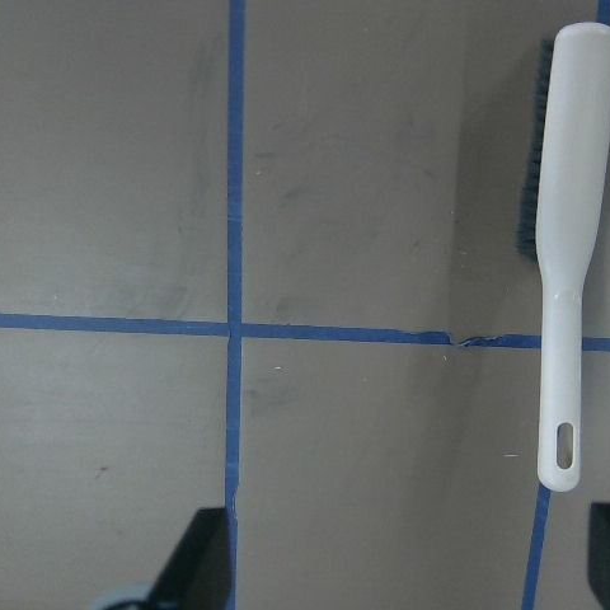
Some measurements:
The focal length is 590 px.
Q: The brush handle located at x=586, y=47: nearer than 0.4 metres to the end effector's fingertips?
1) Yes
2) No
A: 1)
